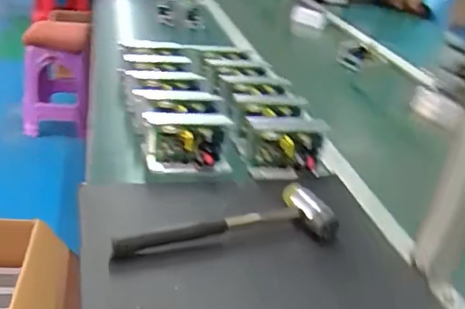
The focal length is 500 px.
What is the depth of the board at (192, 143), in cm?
79.6
